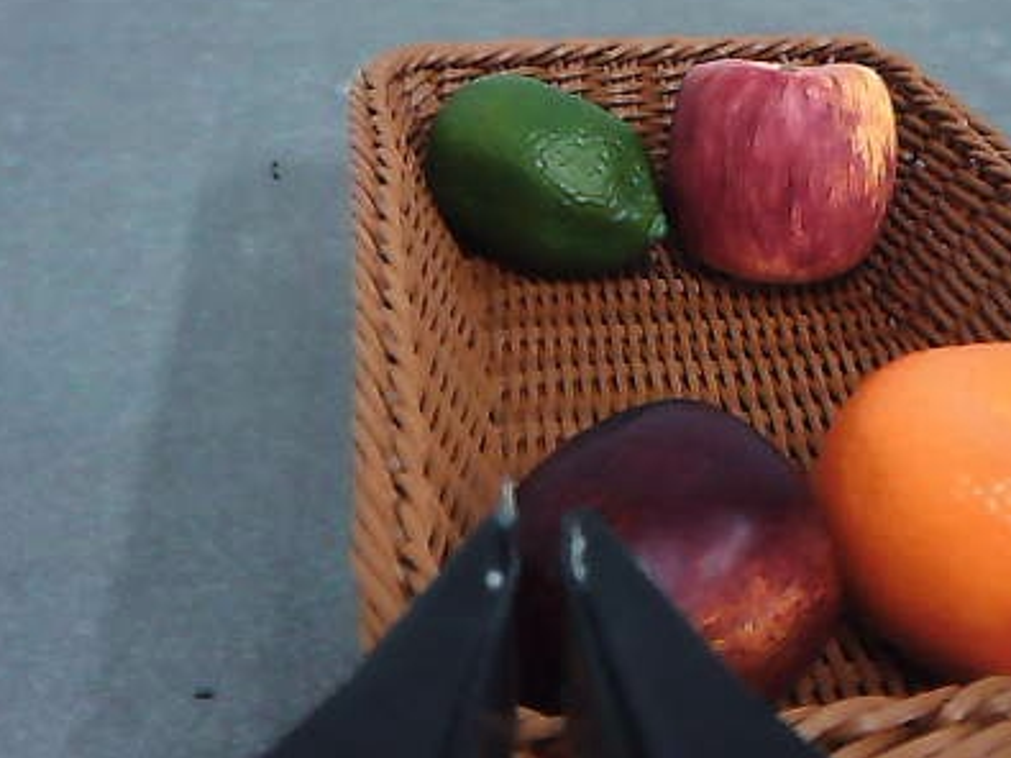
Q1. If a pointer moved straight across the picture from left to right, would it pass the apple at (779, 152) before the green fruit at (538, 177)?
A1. no

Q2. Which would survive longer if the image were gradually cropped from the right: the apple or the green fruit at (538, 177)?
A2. the green fruit

